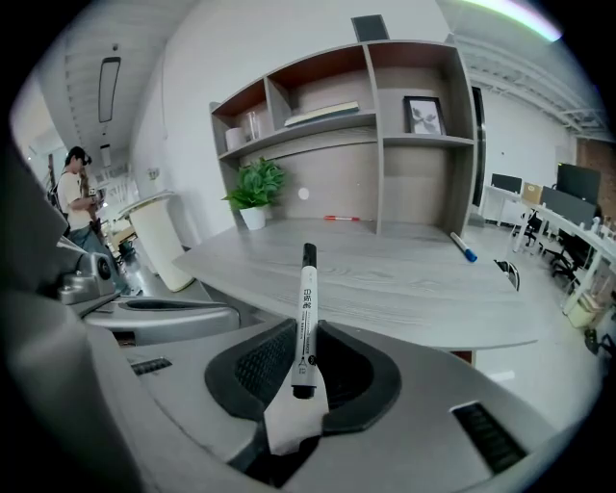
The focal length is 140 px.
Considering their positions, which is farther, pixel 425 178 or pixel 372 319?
pixel 425 178

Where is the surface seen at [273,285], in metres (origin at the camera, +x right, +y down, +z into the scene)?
(-0.068, 0.079, 0.280)

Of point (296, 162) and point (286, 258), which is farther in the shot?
point (296, 162)

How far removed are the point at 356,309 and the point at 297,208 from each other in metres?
0.526

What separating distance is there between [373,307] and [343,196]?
438mm

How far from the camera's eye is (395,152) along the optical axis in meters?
0.384

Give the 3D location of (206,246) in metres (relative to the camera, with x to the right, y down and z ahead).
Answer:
(-0.406, 0.005, 0.514)

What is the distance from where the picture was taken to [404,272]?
255 millimetres

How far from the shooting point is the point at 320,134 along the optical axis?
1.424 ft

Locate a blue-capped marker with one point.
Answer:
(463, 247)

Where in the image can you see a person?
(74, 188)

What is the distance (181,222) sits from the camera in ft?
4.384

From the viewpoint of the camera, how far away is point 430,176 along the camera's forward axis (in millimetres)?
366

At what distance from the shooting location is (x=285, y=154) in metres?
0.522

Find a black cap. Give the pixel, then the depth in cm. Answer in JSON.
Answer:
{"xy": [309, 255], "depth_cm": 15.3}

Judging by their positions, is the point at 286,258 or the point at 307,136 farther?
the point at 307,136

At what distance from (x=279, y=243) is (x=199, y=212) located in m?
1.069

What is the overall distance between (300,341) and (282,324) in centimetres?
2.1

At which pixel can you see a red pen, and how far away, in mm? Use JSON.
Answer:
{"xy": [340, 218], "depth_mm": 574}

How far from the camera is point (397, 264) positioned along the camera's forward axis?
28.1 centimetres

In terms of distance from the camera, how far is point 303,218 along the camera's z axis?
65.2cm
